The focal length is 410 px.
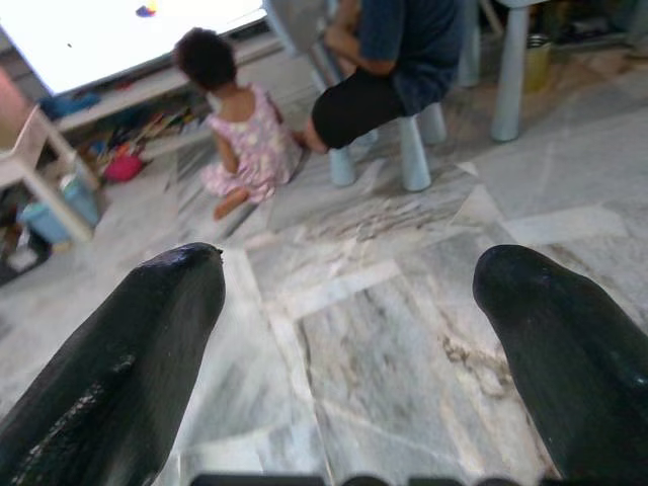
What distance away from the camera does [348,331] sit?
99.9cm

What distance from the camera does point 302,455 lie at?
2.723 ft

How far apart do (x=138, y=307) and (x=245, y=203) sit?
1429mm

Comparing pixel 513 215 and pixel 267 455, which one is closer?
pixel 267 455

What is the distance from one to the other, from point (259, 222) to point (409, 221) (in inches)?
19.40

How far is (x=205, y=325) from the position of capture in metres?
0.093

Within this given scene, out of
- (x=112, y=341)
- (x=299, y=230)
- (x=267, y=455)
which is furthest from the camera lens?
(x=299, y=230)

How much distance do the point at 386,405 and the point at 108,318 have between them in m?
0.874

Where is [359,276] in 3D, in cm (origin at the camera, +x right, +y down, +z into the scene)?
(8.8, 9.0, 110.7)

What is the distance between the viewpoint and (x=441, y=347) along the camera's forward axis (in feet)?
3.006

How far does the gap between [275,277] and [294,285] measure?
0.067m

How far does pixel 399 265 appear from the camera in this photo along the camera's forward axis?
1.100 m

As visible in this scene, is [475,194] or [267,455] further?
[475,194]

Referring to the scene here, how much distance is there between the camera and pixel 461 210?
118.8cm

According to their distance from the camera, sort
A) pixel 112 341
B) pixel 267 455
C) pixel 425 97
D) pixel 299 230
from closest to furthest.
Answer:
1. pixel 112 341
2. pixel 267 455
3. pixel 425 97
4. pixel 299 230

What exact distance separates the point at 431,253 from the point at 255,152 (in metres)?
0.676

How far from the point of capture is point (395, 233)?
1.186 metres

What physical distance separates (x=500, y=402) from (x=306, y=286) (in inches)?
21.57

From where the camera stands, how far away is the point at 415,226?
1187mm

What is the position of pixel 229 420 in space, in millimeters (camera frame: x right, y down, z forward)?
(-217, 394, 913)

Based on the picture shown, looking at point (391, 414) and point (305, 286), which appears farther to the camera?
point (305, 286)

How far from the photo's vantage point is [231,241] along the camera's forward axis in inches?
52.69

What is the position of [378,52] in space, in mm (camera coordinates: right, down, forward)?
(118, -441, 945)
